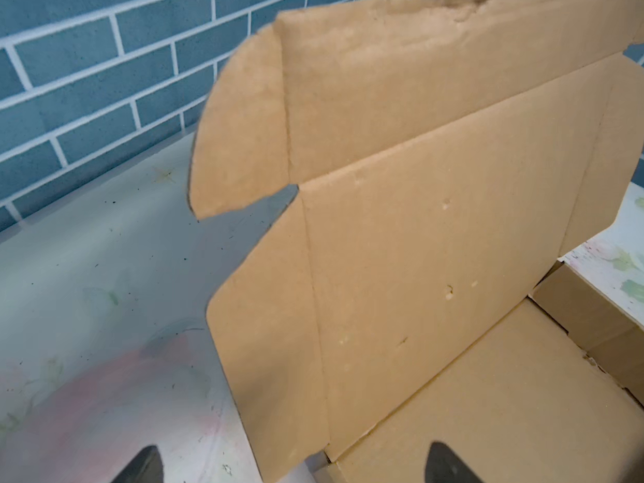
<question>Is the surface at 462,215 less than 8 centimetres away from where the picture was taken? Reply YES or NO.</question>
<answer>NO</answer>
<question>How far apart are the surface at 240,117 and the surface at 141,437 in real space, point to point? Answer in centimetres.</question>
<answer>24.4 centimetres</answer>
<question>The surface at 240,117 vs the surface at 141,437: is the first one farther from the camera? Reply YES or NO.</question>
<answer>NO</answer>
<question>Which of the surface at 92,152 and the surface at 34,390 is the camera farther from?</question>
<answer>The surface at 92,152</answer>
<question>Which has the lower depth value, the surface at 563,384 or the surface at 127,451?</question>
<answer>The surface at 127,451</answer>
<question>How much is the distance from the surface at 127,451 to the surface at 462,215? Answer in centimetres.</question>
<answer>26.5 centimetres</answer>
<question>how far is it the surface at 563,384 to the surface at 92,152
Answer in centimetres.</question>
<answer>52.4 centimetres</answer>
